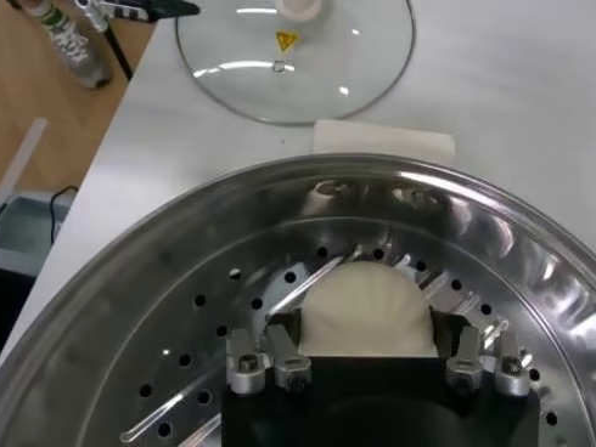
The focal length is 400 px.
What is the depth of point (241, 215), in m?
0.215
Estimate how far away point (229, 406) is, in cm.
13.5
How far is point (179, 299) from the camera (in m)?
0.228
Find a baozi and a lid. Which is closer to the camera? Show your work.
Baozi: pixel (365, 310), depth ~ 22.8 cm
Lid: pixel (293, 55), depth ~ 46.0 cm
Comparison: 22.8 < 46.0
Answer: baozi
